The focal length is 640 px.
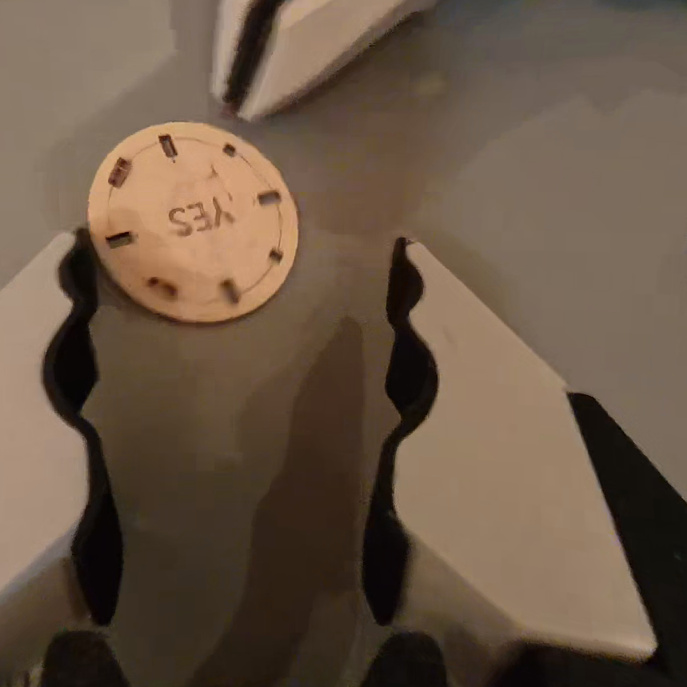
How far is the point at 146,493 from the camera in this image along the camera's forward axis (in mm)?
138

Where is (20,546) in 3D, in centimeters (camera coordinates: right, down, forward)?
(-3.5, 2.2, 6.6)

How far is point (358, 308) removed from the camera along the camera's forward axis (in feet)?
0.56

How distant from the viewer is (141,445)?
140 mm

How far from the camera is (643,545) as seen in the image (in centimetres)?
7.7

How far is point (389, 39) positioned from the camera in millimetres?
197

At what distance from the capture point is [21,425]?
3.15 inches

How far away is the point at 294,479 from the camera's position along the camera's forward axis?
0.15 meters

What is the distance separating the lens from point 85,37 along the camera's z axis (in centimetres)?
15.4

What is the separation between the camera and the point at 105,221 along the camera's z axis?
14.5 centimetres
